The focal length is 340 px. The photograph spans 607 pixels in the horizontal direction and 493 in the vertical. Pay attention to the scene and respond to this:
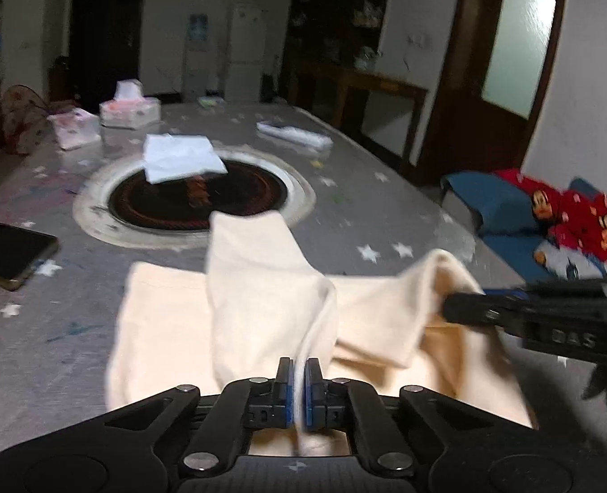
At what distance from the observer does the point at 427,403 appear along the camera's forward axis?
3.13 inches

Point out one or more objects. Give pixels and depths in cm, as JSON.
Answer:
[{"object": "cream garment", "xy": [251, 292], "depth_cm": 21.6}, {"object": "starred table", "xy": [386, 202], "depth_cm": 44.4}]

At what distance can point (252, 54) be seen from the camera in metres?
3.851

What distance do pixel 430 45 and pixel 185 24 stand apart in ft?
10.756

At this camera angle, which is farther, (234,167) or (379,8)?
(379,8)

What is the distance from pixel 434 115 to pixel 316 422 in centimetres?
251.2

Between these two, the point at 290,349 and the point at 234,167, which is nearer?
the point at 290,349

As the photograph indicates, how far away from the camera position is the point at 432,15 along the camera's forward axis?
1943mm

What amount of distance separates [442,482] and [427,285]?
15.2 cm

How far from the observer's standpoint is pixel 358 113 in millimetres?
3008

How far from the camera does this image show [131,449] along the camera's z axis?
0.056 metres

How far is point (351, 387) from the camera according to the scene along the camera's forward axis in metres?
0.098

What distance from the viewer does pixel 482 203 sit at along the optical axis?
1.047 meters

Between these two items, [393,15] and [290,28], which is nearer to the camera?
[393,15]

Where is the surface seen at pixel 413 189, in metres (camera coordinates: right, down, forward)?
(0.177, -0.095, 0.513)

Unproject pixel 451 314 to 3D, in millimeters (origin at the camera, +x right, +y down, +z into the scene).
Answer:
(83, 36, 171)

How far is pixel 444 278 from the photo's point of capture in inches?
7.19

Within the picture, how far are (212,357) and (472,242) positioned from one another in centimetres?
35.5
